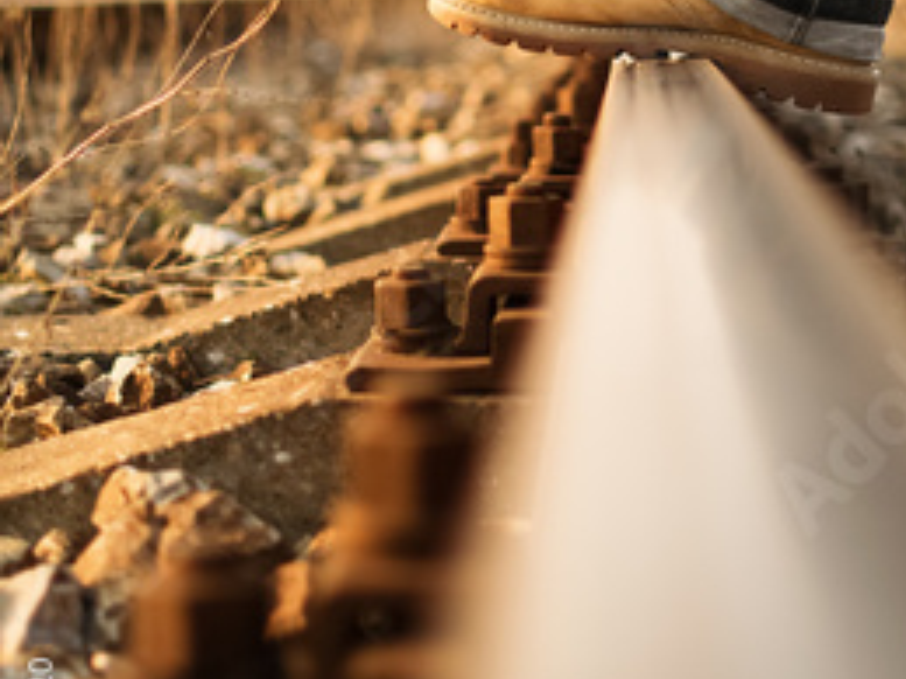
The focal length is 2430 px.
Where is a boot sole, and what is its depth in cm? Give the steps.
Pixel: (701, 43)
Edge pixels: (432, 8), (876, 89)
Size in pixels = sqrt((876 - 432)^2 + (89 - 8)^2) = 451 px
Real size: about 29.2 cm
Distance = focal length * real size / size in pixels = 2430 * 29.2 / 451 = 157.3 cm
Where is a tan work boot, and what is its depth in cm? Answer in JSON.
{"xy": [631, 15], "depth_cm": 159.2}
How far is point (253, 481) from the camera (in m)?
1.321
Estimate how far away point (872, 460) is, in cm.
123.6
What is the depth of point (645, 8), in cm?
158.2
